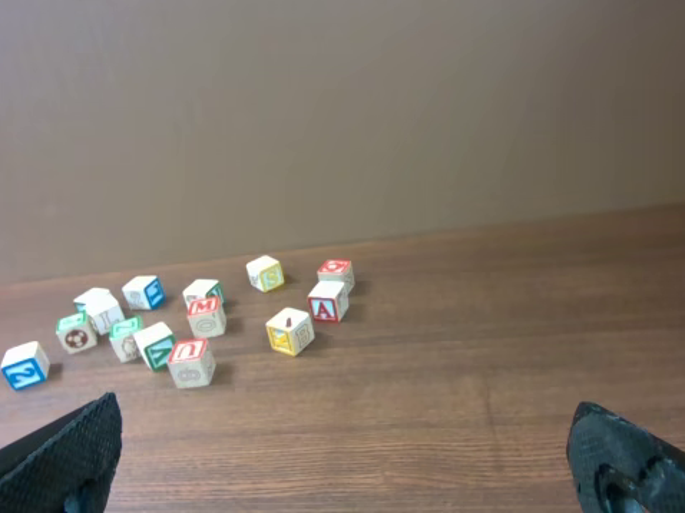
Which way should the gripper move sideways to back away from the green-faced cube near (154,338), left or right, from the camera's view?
right
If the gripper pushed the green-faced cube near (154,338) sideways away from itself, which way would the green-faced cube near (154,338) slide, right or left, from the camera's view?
left
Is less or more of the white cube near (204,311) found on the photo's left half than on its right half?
more
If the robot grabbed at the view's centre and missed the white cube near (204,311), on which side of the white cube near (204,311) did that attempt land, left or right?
right
